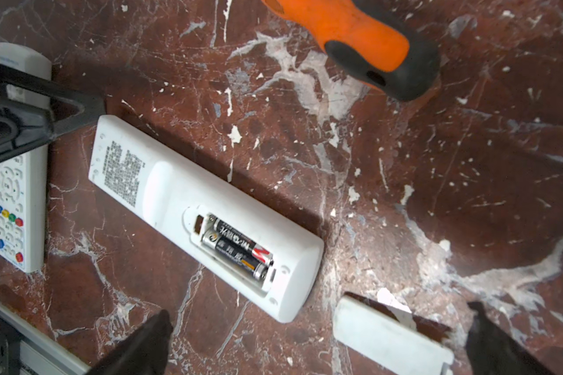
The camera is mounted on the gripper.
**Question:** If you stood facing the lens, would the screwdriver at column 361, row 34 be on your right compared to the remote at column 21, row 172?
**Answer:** no

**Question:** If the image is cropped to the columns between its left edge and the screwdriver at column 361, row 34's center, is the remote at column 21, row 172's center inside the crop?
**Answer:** yes

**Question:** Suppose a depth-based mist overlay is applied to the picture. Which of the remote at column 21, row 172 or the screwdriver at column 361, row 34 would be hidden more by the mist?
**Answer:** the remote

